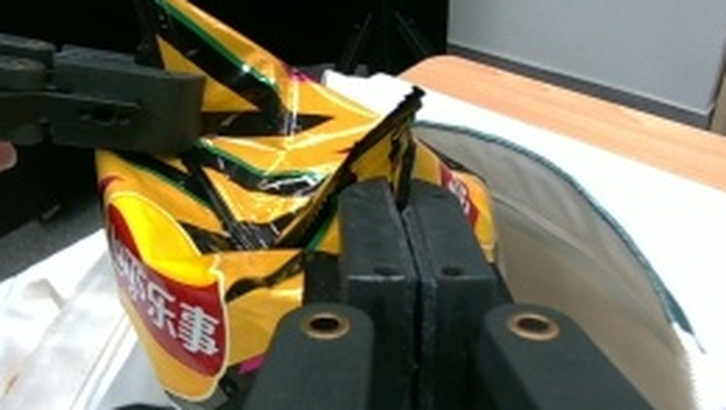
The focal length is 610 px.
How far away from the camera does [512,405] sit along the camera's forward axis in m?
0.064

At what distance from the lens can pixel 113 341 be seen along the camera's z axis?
28.2 cm

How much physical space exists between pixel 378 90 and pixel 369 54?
3.494 feet

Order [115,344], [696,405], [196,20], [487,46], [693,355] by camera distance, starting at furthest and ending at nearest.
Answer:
1. [487,46]
2. [115,344]
3. [196,20]
4. [693,355]
5. [696,405]

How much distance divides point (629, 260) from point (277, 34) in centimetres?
143.9

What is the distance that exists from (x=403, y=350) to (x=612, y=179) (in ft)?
1.181

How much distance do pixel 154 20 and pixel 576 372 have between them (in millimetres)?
148

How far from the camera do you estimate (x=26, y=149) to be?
1288 millimetres

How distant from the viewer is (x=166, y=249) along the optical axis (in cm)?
14.0

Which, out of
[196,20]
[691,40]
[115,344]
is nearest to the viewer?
[196,20]

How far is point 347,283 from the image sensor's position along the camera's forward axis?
0.264 feet

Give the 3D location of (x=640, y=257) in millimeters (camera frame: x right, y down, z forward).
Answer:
(77, 15, 171)

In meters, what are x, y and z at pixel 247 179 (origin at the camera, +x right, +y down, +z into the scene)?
(-0.032, -0.007, 0.168)

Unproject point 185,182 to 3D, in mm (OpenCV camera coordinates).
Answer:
(-49, -6, 167)

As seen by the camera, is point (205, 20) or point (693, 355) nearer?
point (693, 355)

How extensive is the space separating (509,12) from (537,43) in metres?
0.111

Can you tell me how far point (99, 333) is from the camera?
283 mm

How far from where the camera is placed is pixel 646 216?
1.225 ft

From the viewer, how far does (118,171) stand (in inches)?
6.46

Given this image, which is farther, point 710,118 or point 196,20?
point 710,118

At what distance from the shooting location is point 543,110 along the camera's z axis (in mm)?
507

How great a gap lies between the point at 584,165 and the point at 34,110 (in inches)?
14.08

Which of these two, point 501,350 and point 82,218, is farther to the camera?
point 82,218
